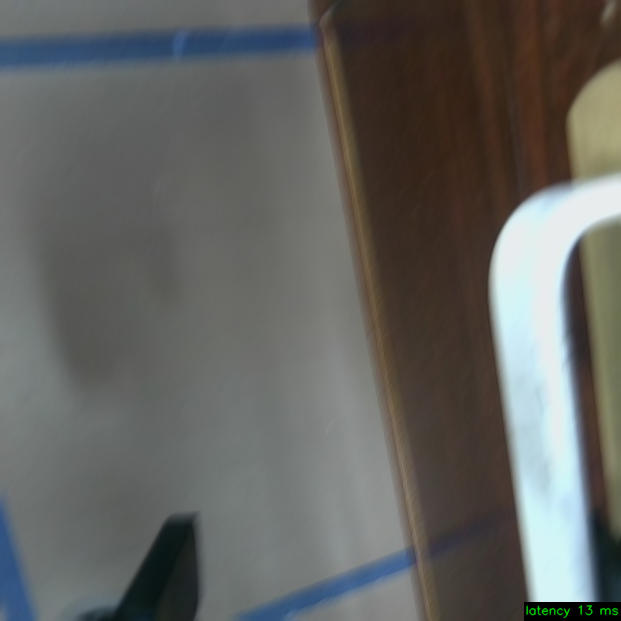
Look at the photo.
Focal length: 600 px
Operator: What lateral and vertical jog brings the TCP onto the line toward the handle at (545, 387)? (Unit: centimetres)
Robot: 2.8 to the right and 4.9 up
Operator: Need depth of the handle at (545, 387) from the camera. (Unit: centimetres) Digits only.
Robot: 11.3
